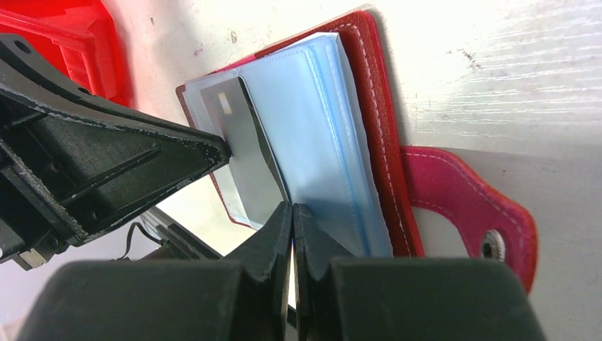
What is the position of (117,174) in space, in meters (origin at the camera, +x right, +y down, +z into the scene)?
(-0.091, 0.002, 0.154)

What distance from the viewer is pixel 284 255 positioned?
0.274 feet

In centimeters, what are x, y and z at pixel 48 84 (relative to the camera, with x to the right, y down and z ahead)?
(-12.2, -4.2, 14.8)

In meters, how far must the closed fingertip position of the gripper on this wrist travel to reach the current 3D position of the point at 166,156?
0.07

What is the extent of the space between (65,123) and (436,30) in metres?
0.16

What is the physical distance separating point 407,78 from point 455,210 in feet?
0.13

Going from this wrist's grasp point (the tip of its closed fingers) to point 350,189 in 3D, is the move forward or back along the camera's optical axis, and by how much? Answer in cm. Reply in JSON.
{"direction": "back", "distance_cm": 3.8}

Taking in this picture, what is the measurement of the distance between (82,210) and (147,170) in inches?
1.39

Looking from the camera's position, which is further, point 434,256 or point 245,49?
point 245,49

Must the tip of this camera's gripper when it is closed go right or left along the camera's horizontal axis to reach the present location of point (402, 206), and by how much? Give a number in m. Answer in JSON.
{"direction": "right", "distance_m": 0.037}

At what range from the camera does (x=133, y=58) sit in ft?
0.85

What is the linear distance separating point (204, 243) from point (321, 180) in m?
0.33

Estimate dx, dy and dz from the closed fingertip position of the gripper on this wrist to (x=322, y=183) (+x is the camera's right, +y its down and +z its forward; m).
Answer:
(0.013, -0.013, -0.027)

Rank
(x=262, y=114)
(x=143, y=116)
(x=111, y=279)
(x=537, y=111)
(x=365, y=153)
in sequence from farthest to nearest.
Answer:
1. (x=143, y=116)
2. (x=262, y=114)
3. (x=365, y=153)
4. (x=537, y=111)
5. (x=111, y=279)

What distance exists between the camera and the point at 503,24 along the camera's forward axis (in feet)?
0.21

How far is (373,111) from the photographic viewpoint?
0.09m

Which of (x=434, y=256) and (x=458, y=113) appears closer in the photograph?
(x=458, y=113)

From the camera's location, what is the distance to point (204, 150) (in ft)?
0.55

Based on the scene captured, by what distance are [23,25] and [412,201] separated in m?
0.29

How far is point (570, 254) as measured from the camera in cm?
7.5

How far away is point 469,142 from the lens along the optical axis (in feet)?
0.27

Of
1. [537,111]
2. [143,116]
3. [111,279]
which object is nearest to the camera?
[111,279]

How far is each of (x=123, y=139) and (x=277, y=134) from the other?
8.0 centimetres

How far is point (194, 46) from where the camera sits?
17.1cm

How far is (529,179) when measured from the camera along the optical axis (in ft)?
0.24

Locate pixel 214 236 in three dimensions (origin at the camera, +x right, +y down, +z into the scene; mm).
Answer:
(-89, 71, 326)

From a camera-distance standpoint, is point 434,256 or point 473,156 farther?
point 434,256
